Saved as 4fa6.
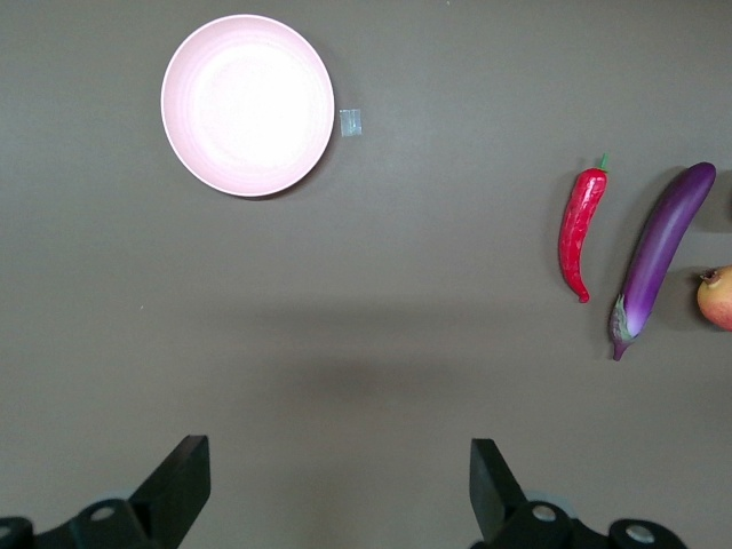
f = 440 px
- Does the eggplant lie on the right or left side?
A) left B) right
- B)
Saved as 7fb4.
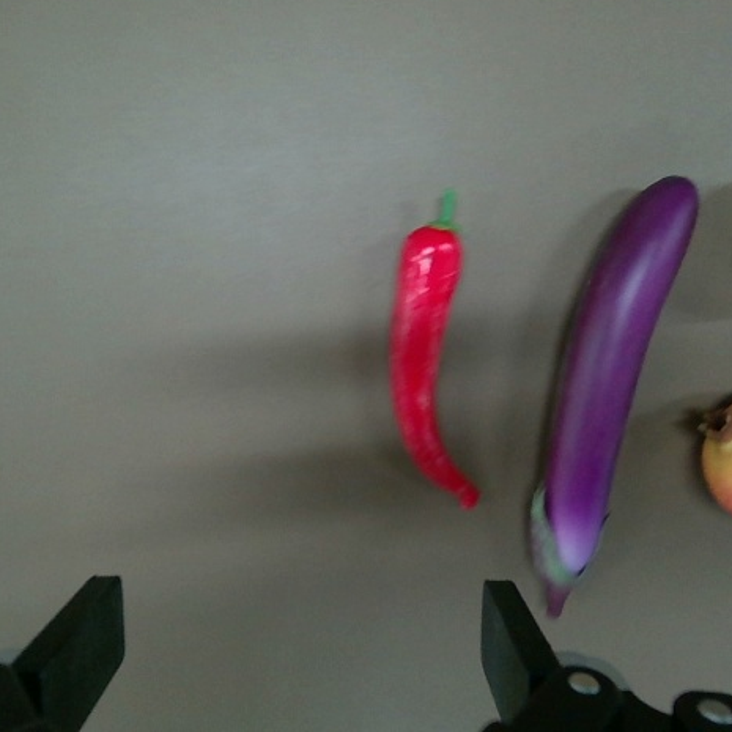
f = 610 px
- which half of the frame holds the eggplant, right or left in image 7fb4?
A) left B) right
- B)
